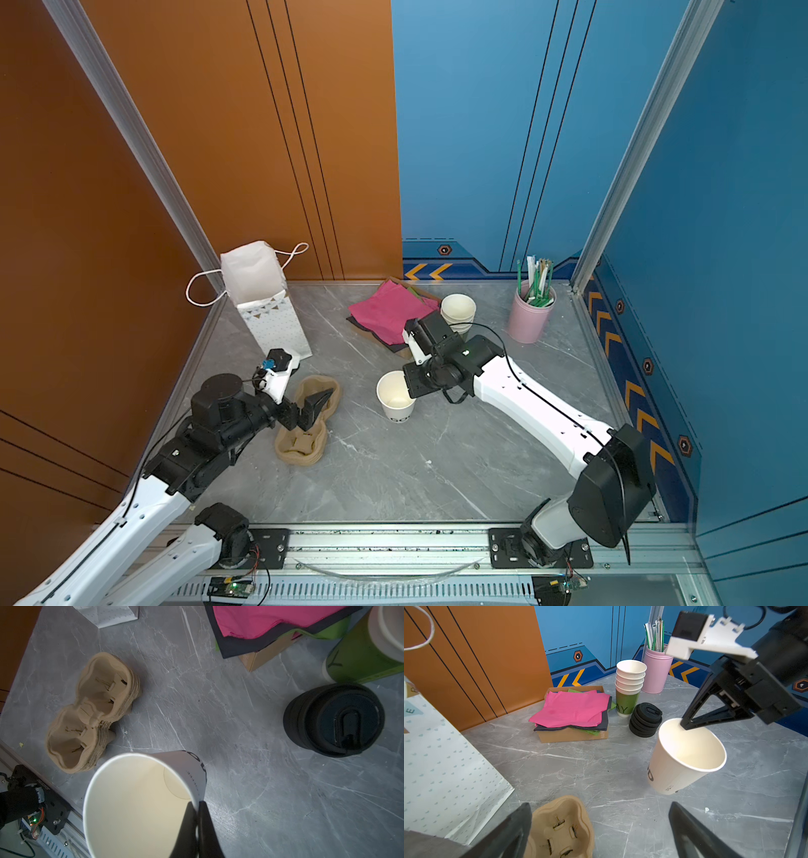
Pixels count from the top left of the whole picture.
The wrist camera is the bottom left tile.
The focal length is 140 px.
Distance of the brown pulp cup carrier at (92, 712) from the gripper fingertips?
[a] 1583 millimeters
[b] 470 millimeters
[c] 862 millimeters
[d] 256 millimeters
d
